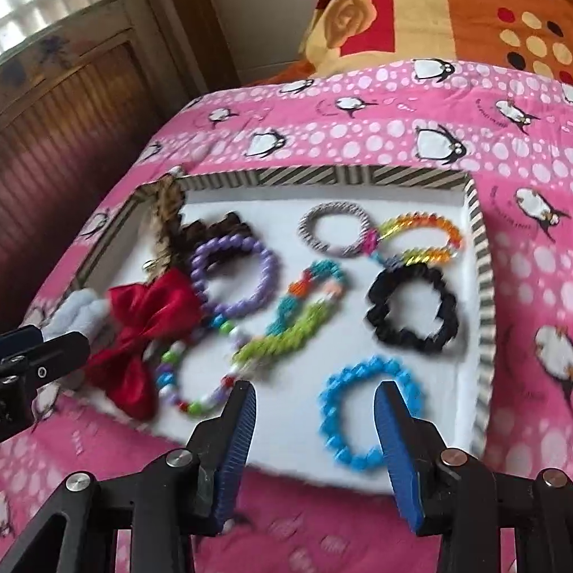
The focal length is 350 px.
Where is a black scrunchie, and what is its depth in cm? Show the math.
Position in the image: (389, 280)
Edge pixels: (370, 308), (456, 308)
Apparent size = 456 - 370 = 86 px
True size ~ 5.3 cm
Distance from the camera = focal length * true size / apparent size = 350 * 5.3 / 86 = 21.6 cm
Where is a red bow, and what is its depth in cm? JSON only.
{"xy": [159, 311], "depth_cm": 22.9}
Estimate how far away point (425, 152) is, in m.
0.304
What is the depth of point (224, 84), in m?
0.691
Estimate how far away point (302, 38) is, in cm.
59.7
